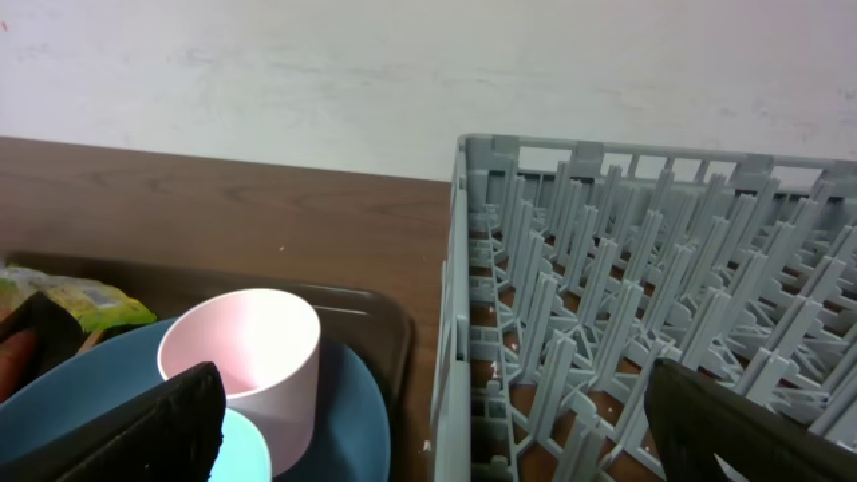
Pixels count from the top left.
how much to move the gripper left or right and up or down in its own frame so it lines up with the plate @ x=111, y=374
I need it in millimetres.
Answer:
The sideways and vertical offset from the gripper's axis to the plate @ x=111, y=374 is 183 mm to the left and 105 mm down.
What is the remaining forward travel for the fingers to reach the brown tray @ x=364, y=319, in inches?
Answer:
Close to 8.9 in.
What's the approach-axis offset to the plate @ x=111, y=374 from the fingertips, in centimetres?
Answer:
The plate @ x=111, y=374 is 12.2 cm ahead.
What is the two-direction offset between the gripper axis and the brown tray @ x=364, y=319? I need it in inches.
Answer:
Move 2.0 in to the left and 5.4 in down.
